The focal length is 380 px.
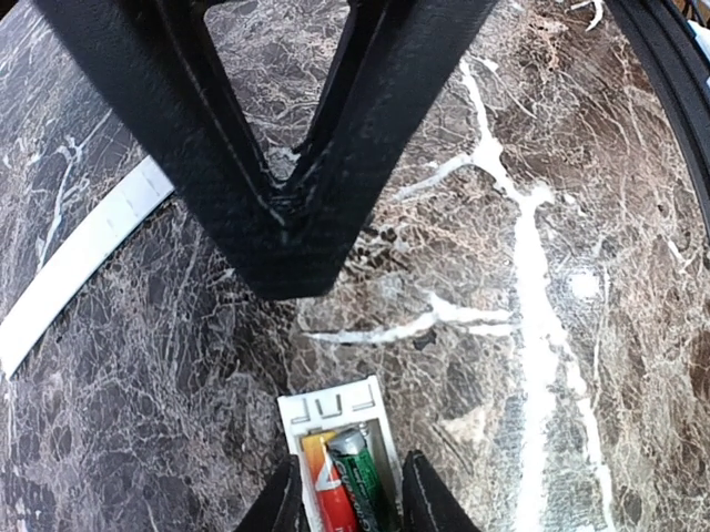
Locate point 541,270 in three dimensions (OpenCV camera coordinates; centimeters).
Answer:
(7.2, 0.1, 12.7)

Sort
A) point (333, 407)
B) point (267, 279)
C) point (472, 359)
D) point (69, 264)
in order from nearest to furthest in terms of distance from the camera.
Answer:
point (267, 279) → point (333, 407) → point (472, 359) → point (69, 264)

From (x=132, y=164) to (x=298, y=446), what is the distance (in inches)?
6.08

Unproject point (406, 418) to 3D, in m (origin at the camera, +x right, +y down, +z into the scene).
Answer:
(0.020, 0.050, 0.118)

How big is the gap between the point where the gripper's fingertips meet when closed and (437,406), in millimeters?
39

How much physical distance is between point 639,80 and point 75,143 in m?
0.328

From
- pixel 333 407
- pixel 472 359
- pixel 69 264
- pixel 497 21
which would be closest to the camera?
pixel 333 407

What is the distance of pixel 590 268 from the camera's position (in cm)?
12.5

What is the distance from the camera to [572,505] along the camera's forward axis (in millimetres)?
99

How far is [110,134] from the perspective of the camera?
0.579 feet

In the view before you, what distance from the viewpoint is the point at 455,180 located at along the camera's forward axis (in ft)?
0.466

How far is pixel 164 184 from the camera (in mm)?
156

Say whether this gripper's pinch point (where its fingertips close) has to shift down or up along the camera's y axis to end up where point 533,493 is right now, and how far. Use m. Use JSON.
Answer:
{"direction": "down", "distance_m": 0.023}

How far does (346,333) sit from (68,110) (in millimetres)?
236

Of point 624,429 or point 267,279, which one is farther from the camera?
point 624,429

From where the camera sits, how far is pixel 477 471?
0.109 meters

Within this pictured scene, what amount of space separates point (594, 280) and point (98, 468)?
0.214m

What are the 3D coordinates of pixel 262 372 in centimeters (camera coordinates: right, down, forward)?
(-2.9, 3.7, 12.8)

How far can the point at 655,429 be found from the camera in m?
0.102

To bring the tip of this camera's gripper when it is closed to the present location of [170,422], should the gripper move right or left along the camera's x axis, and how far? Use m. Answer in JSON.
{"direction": "left", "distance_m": 0.069}

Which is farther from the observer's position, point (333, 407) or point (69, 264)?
point (69, 264)

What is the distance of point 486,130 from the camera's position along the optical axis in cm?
14.8

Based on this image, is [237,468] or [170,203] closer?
[237,468]

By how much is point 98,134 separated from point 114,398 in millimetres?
147

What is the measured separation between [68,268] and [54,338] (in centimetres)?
3.4

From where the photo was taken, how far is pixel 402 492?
9.4cm

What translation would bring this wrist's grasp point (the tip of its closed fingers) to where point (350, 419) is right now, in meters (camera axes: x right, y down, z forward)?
(-0.001, -0.013, 0.006)
